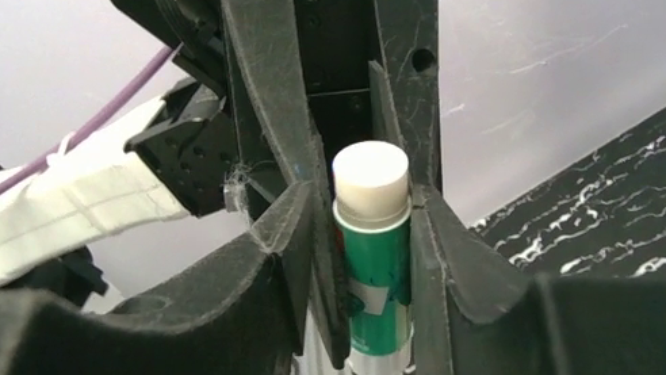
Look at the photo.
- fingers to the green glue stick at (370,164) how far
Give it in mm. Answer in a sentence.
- I'd put it at 16 millimetres.
